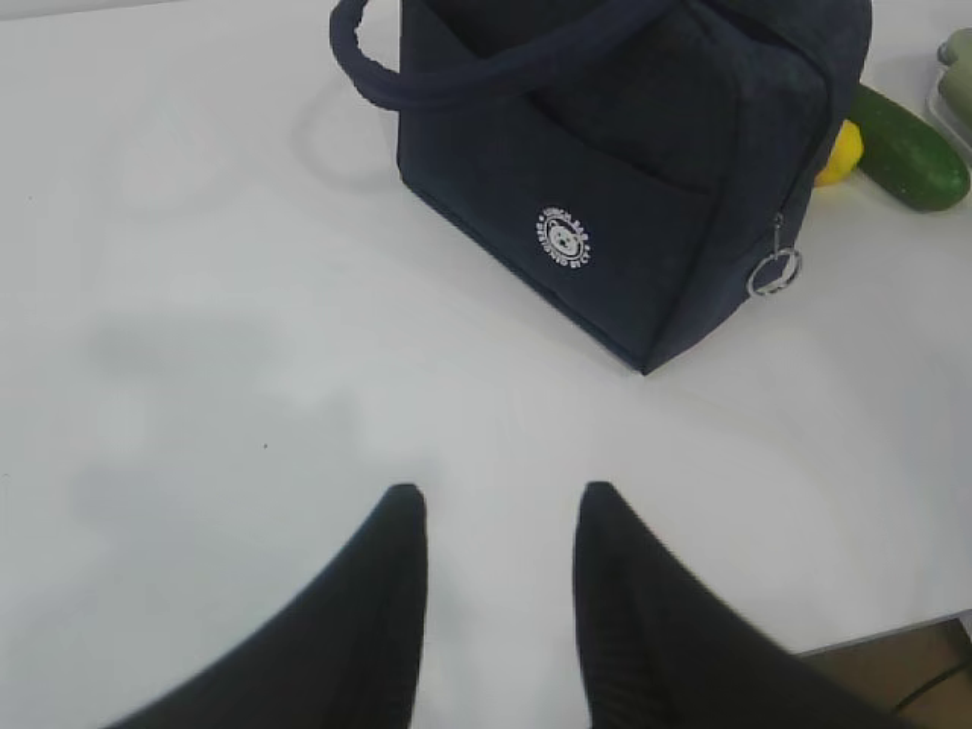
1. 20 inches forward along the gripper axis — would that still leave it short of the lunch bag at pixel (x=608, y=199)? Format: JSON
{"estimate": false}
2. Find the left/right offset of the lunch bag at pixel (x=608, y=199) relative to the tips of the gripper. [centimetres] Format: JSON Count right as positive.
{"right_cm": 5.0}
